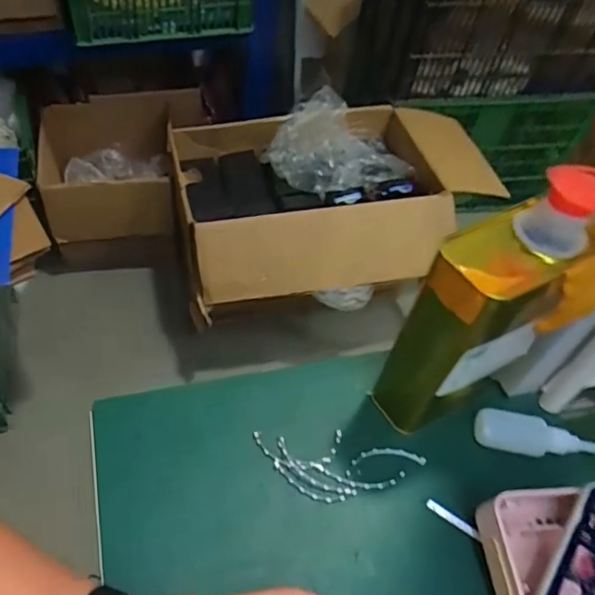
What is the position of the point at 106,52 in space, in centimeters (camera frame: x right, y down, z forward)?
(-47.7, -60.1, 129.5)

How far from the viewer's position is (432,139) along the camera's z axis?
1.60 m

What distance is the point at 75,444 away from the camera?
122.7 centimetres

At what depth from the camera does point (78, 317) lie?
1.19 metres

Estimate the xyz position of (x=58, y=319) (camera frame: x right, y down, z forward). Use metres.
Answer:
(-0.570, 0.051, 1.175)

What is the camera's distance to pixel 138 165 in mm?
1549

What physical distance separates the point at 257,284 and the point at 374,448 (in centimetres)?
85.0

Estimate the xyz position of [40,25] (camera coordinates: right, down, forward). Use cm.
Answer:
(-59.9, -62.6, 119.6)

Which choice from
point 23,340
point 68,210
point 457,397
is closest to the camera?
point 457,397

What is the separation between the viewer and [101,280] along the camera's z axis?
150.0 centimetres

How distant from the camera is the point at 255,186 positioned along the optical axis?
1476mm

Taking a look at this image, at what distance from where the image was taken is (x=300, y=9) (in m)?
1.49

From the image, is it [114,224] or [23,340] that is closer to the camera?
[23,340]

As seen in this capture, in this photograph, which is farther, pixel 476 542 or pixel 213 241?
pixel 213 241

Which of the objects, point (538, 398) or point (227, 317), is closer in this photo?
point (538, 398)

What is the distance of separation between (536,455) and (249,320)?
986 millimetres

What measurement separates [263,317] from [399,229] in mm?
412

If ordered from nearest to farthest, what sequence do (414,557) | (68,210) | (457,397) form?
(414,557), (457,397), (68,210)

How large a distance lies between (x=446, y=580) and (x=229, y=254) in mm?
909

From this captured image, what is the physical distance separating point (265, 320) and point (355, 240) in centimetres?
32.4

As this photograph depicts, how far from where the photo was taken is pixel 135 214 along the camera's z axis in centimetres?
141.2

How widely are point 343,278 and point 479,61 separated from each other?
64.5cm

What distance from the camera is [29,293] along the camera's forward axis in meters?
1.14
